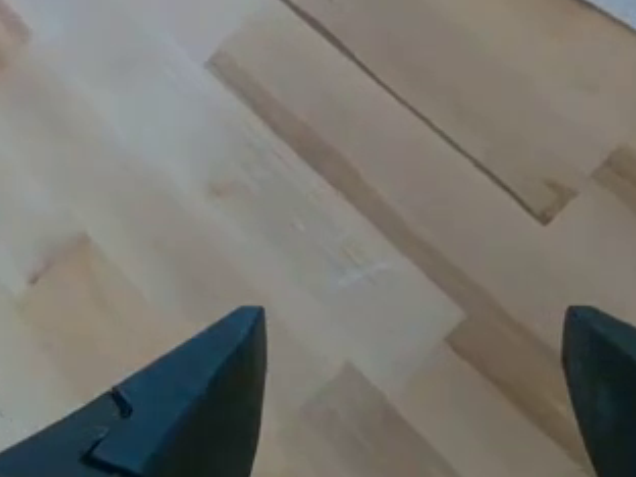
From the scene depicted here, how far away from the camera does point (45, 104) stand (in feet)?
1.04

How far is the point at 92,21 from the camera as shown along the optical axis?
1.041 ft

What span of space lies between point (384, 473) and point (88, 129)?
0.20 m

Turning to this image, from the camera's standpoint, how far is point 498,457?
0.23 meters

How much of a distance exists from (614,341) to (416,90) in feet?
0.64

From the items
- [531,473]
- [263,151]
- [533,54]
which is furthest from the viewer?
[263,151]

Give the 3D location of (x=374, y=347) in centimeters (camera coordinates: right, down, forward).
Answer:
(2.2, 4.2, 25.5)

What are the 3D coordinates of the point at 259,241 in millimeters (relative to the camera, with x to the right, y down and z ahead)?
(-23, 1, 275)

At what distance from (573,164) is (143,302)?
0.18 m

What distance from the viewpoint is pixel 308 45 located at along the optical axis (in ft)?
0.93

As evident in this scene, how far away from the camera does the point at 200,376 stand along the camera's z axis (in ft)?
0.26

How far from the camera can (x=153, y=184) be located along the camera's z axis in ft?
0.96

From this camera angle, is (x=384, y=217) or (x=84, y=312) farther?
(x=84, y=312)

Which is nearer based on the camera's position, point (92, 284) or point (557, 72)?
point (557, 72)

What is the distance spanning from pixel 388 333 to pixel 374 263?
0.03 meters

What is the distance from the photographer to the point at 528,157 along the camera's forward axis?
0.25 m

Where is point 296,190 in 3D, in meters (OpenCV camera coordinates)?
(-0.008, -0.020, 0.274)

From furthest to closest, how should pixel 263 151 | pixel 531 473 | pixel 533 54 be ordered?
pixel 263 151 → pixel 533 54 → pixel 531 473

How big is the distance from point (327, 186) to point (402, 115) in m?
0.04

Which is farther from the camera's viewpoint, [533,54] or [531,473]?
[533,54]

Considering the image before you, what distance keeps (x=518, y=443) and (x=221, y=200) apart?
151mm

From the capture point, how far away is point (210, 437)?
0.08 metres

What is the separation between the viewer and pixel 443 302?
0.25 m
